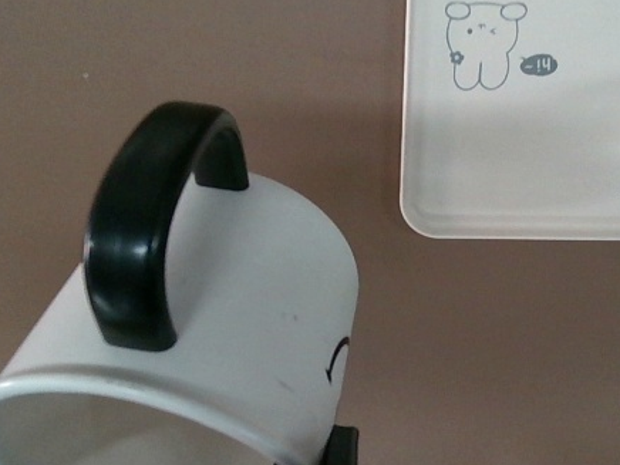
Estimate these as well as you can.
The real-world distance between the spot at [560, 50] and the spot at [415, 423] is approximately 37 cm.
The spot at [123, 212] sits 11 cm from the camera.
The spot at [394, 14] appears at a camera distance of 41 cm.
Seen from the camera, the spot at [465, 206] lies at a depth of 46 cm.
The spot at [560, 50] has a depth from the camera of 40 cm.
